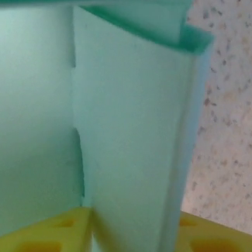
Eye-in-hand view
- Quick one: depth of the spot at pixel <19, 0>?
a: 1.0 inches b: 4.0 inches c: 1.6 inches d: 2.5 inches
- d
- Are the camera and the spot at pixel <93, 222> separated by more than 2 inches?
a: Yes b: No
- a
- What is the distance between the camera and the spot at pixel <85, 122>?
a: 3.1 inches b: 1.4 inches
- a
